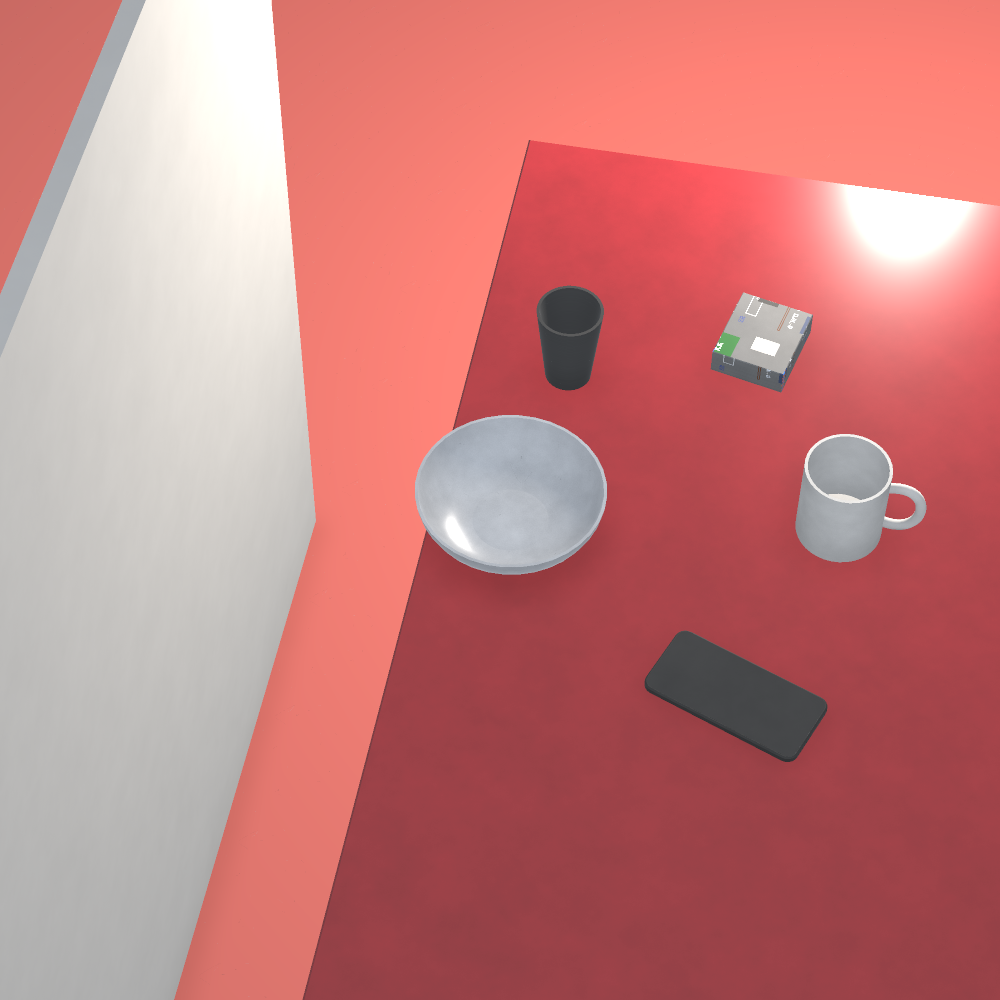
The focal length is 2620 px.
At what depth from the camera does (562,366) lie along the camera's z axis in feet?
8.468

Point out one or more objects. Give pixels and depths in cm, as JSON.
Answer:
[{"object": "bowl", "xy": [510, 494], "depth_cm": 253.1}, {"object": "mug", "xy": [849, 498], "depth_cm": 252.9}]

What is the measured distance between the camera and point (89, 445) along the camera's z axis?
91.62 inches

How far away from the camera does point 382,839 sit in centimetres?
230.3

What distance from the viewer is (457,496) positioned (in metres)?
2.523

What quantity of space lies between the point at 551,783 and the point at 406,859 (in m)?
0.149

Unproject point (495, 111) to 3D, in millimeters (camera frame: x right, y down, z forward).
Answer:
(-7, -584, 3947)

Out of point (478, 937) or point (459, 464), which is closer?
point (478, 937)

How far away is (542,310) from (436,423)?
1020 millimetres

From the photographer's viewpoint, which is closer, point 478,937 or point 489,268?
point 478,937

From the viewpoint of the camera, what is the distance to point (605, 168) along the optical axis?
280.3cm

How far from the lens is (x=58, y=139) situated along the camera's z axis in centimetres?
390.8

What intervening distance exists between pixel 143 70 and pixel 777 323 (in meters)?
0.703

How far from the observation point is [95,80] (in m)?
2.224

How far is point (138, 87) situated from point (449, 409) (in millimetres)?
1334

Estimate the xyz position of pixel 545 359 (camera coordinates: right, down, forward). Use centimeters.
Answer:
(4.5, -13.9, 259.3)

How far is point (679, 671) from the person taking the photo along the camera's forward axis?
2.402 m

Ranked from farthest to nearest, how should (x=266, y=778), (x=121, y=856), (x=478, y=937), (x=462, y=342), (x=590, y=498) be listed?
1. (x=462, y=342)
2. (x=266, y=778)
3. (x=121, y=856)
4. (x=590, y=498)
5. (x=478, y=937)
